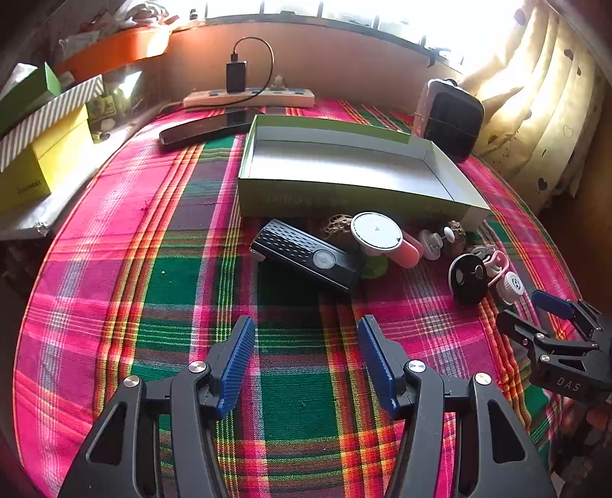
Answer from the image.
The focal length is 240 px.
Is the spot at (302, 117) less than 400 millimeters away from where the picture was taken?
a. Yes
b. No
a
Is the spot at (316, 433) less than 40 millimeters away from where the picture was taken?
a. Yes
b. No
b
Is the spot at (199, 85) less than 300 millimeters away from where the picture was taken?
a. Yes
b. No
b
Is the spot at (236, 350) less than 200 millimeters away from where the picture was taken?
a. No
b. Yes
b
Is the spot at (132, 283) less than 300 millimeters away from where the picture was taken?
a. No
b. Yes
b
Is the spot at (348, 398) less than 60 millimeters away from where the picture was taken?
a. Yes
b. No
b
